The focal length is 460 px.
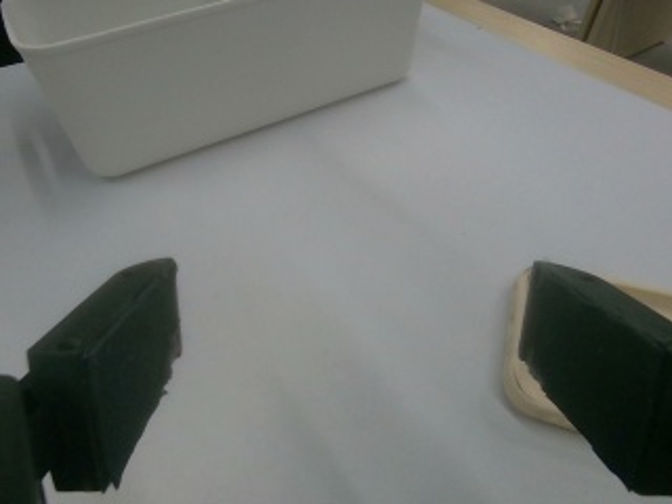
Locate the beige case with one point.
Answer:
(532, 393)

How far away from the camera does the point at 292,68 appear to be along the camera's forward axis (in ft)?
1.017

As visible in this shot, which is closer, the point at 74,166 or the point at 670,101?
the point at 74,166

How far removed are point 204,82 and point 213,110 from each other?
0.066 feet

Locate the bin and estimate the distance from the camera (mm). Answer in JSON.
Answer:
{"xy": [213, 72], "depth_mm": 281}

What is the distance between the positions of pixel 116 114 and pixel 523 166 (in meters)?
0.258

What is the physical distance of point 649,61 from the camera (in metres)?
1.800

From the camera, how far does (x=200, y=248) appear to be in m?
0.258

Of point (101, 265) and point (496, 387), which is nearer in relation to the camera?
point (496, 387)

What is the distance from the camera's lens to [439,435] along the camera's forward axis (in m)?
0.191

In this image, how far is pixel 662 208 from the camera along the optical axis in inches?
10.80

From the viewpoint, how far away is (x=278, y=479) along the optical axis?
17.9 cm

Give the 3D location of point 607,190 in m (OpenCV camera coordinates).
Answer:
(0.165, -0.038, 0.286)

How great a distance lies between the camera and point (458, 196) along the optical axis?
0.285 meters

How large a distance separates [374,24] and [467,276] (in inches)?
7.65

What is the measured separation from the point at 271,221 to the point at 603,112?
0.256m

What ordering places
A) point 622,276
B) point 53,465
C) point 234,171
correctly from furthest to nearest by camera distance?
1. point 234,171
2. point 622,276
3. point 53,465

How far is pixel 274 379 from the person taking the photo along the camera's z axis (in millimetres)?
207

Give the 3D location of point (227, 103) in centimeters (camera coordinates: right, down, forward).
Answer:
(-7.2, -9.9, 30.1)
